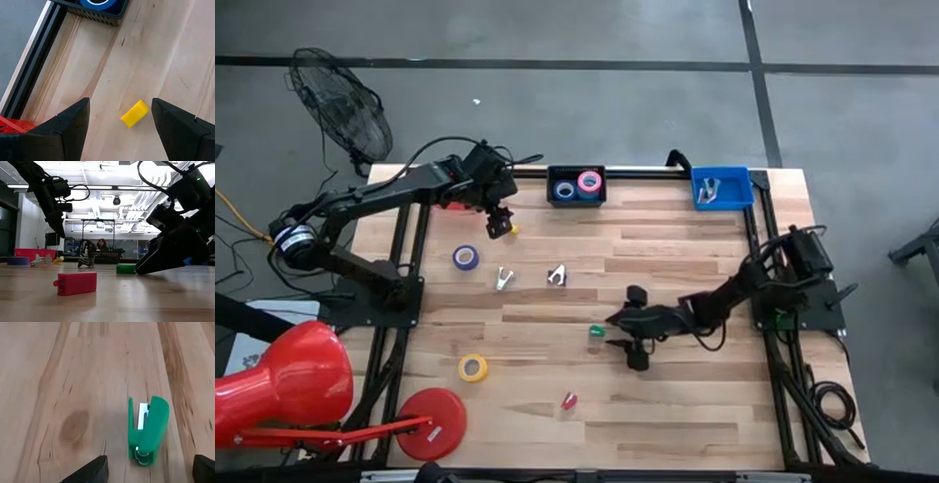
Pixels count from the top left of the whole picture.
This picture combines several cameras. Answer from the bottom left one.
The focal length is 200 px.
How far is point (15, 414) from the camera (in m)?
0.13
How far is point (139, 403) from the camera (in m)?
0.14
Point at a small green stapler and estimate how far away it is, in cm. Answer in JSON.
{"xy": [148, 428], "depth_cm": 10.4}
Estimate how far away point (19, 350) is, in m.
0.17
